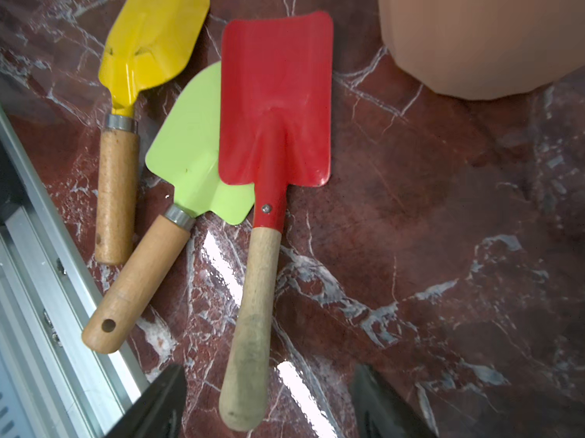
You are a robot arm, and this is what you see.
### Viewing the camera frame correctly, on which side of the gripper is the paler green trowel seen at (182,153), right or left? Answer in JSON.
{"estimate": "left"}

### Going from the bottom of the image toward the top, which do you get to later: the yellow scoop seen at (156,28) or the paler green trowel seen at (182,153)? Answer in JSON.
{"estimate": "the yellow scoop"}

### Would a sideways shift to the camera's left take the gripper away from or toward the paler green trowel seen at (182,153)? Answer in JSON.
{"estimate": "toward"}

